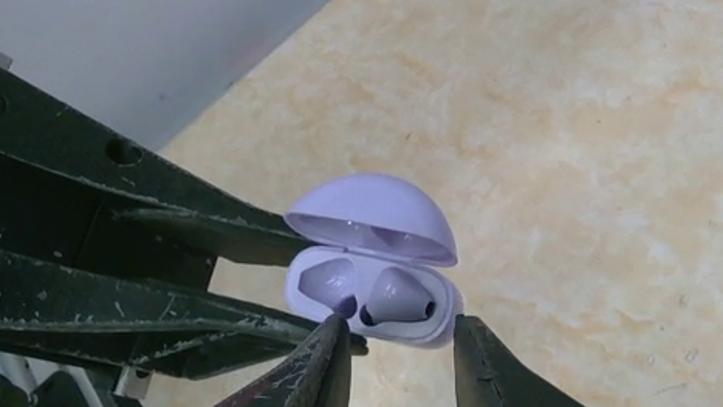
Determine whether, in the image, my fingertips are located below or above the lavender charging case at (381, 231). Below
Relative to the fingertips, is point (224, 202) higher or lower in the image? Higher
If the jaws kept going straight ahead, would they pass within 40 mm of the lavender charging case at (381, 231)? Yes
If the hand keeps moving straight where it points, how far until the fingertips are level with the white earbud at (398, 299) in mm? 6 mm
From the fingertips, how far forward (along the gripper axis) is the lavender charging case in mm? 17 mm
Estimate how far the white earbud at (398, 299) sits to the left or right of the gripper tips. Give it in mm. 2 mm to the left
